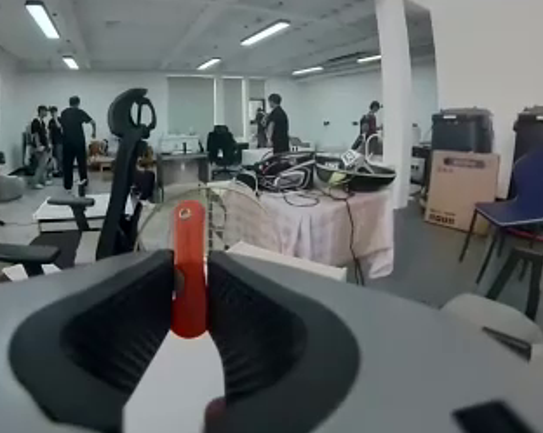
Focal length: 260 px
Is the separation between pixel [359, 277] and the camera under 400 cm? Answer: Yes.
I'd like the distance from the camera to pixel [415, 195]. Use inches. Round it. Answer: Roughly 134 in.
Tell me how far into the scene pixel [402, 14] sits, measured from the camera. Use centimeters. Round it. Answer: Roughly 234 cm.
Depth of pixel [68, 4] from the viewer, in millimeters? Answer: Roughly 1784 mm.
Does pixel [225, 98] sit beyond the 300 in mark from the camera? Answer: No.
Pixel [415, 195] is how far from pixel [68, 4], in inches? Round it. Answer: Roughly 198 in.
